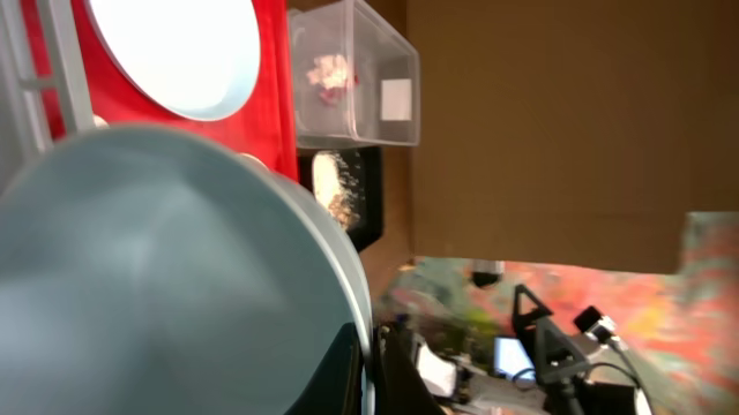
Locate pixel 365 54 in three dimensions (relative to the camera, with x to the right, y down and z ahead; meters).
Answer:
(-0.008, -0.291, 0.704)

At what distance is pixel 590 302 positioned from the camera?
85.08 inches

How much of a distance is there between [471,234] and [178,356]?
3.081 feet

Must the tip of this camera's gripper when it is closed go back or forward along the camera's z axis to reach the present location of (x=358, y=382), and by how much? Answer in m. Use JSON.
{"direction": "back", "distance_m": 0.021}

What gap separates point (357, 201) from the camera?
71.4 cm

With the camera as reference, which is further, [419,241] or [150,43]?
[419,241]

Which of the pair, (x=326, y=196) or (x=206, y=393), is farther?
(x=326, y=196)

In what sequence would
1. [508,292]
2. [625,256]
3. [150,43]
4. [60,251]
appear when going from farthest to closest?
[508,292]
[625,256]
[150,43]
[60,251]

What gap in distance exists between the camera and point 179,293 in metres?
0.133

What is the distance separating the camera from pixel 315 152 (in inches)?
22.10

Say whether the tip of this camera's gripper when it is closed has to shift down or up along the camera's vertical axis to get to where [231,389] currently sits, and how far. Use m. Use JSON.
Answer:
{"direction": "down", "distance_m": 0.030}

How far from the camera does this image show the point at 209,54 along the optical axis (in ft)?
1.226

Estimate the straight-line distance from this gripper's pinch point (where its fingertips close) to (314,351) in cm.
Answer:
4.0

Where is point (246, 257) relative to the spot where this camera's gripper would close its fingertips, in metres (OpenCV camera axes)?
(-0.042, -0.017, 0.034)

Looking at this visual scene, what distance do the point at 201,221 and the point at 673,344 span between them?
2656mm

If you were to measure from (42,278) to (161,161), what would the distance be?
0.053m

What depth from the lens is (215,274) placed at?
132 mm

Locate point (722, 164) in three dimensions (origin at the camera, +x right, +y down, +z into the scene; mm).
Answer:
(726, -92, 764)

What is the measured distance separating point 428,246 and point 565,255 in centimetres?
34.8

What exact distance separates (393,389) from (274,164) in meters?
0.449

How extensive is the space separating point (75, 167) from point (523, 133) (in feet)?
3.038

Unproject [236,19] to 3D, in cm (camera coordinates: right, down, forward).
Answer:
(-14.2, -20.2, 39.6)

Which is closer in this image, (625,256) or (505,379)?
(505,379)

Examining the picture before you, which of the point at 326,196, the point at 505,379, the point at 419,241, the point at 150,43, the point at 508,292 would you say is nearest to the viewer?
the point at 150,43

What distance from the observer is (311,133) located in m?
0.514

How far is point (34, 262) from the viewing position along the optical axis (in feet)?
0.372

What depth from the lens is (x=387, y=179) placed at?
0.869 meters
